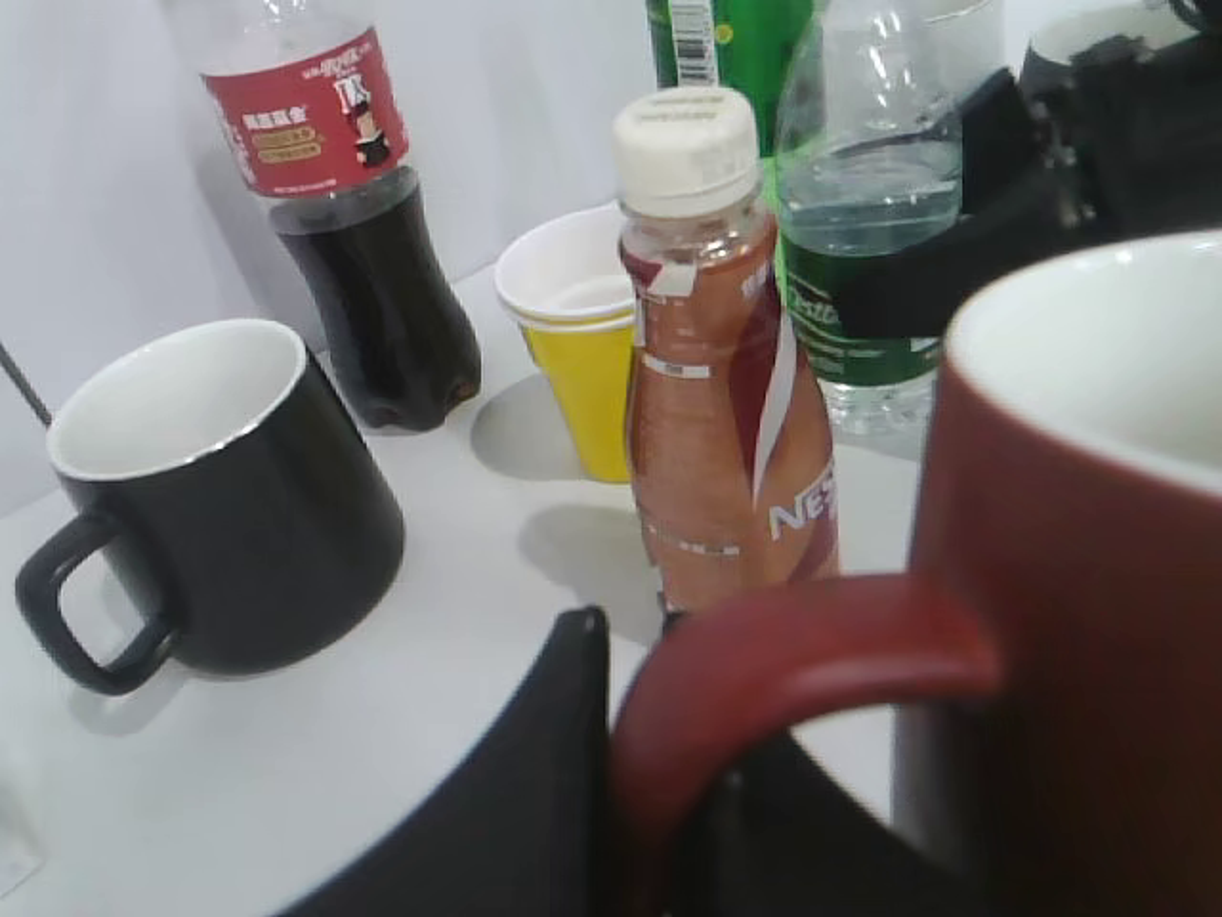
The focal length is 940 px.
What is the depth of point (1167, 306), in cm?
10.1
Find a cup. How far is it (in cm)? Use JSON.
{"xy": [218, 472], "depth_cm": 26.7}
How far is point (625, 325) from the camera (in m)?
0.292
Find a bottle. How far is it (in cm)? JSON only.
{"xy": [291, 67], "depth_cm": 30.4}
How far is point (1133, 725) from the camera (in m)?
0.068
